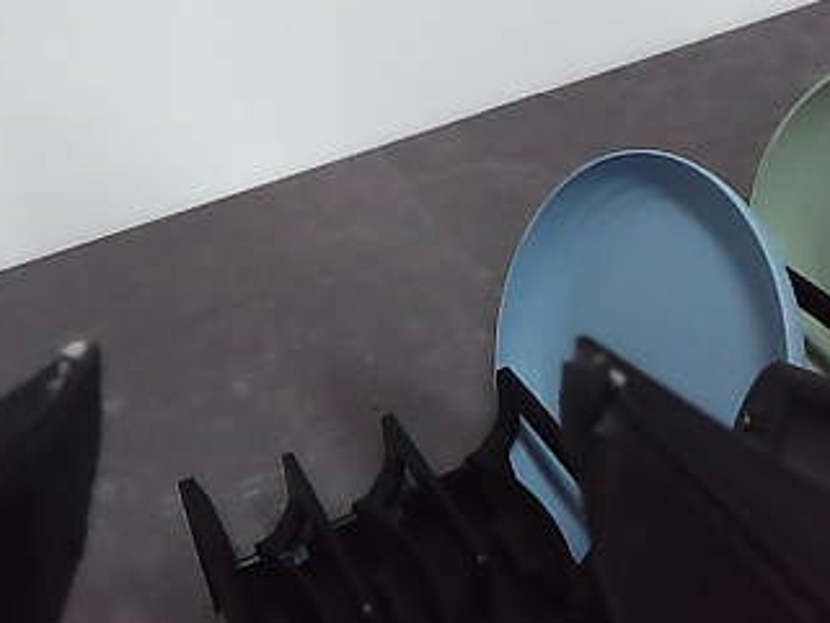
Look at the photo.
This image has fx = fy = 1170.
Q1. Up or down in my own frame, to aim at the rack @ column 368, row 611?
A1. down

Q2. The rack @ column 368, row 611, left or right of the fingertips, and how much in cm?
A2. right 1.5 cm

